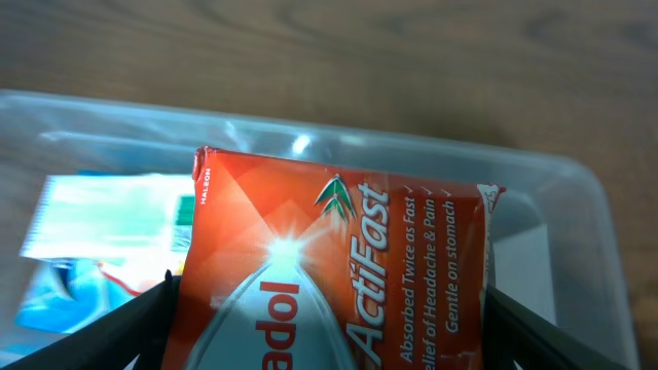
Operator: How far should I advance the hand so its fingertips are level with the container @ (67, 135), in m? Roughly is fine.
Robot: approximately 0.12 m
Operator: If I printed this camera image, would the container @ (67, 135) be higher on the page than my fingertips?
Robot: yes
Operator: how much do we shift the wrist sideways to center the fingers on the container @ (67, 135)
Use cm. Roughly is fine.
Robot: 15 cm to the left
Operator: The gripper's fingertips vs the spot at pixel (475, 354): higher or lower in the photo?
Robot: higher
